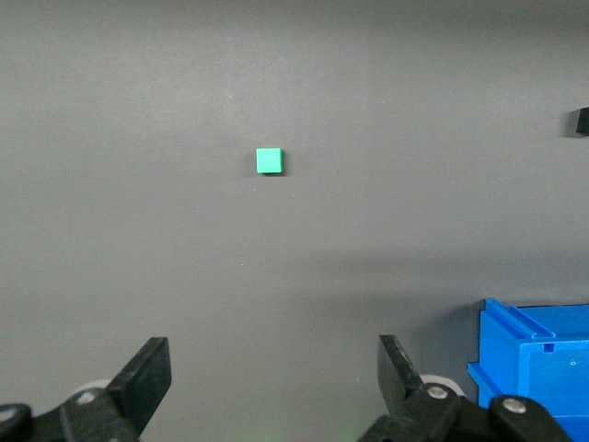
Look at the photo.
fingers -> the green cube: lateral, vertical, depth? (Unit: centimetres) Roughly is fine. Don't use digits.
Left three centimetres / up thirteen centimetres / forward thirty-nine centimetres
